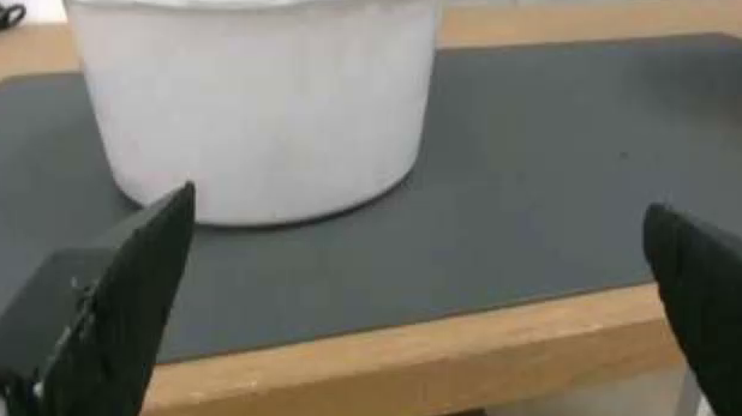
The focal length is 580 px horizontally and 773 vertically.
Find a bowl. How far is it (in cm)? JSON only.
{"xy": [252, 89], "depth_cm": 27.5}
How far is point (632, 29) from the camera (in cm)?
74.2
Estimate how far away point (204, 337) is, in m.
0.245
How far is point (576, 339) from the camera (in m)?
0.265
